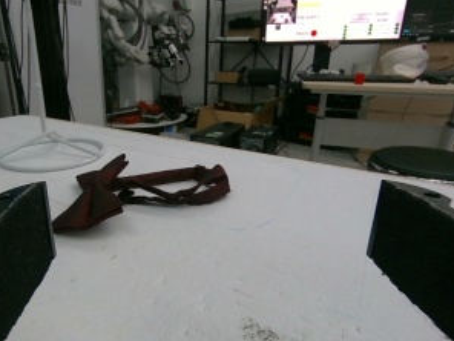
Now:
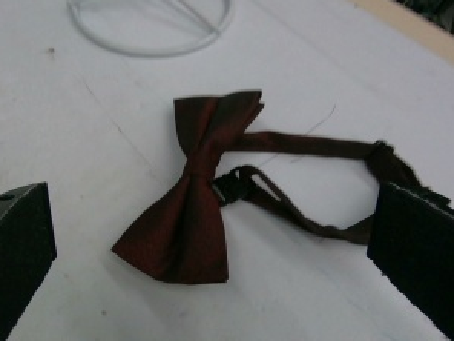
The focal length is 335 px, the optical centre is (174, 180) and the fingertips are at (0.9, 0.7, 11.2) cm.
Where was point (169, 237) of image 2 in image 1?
[86, 208]
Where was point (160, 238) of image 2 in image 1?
[81, 212]
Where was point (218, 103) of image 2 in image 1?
[102, 168]
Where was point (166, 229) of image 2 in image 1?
[84, 207]
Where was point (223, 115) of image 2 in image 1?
[106, 169]
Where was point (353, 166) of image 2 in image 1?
[189, 181]
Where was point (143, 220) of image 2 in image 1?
[69, 209]
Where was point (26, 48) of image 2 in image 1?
out of view
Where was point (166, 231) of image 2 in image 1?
[84, 208]
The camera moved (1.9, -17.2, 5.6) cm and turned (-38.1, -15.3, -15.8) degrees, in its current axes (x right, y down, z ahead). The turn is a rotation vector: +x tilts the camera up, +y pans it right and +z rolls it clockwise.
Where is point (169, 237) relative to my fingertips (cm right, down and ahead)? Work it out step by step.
In image 1: (86, 208)
Lens distortion: small
With the camera's turn undone = (86, 208) rotated by (38.1, 15.3, 15.8) degrees = (202, -53)
Disparity in y = -53 − 237 = -290 px
Pixels from centre = -53 − 180 = -233 px
Depth = (focal length × move down − pixels from centre × move ahead) / disparity = (335 × (-17.2) − (-233) × 5.6) / (-290) = (-5762 − (-1304.8)) / (-290) = -4457.2 / (-290) = 15.4 cm
Right of the camera = (x − centre x) × depth / focal length = (169 − 174) × 15.4 / 335 = -0.2 cm
Down from the camera = (y − centre y) × depth / focal length = (237 − 180) × 15.4 / 335 = 2.6 cm
Offset = (right, down, depth) − fingertips = (-0.2, 2.6, 15.4) − (0.9, 0.7, 11.2) = (-1.1, 1.9, 4.2) cm
Between the fingers? no
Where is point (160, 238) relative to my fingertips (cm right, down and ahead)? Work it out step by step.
In image 1: (81, 212)
Lens distortion: small
With the camera's turn undone = (81, 212) rotated by (38.1, 15.3, 15.8) degrees = (195, -49)
Disparity in y = -49 − 238 = -287 px
Pixels from centre = -49 − 180 = -229 px
Depth = (focal length × move down − pixels from centre × move ahead) / disparity = (335 × (-17.2) − (-229) × 5.6) / (-287) = (-5762 − (-1282.4)) / (-287) = -4479.6 / (-287) = 15.6 cm
Right of the camera = (x − centre x) × depth / focal length = (160 − 174) × 15.6 / 335 = -0.7 cm
Down from the camera = (y − centre y) × depth / focal length = (238 − 180) × 15.6 / 335 = 2.7 cm
Offset = (right, down, depth) − fingertips = (-0.7, 2.7, 15.6) − (0.9, 0.7, 11.2) = (-1.6, 2.0, 4.4) cm
Between the fingers? no
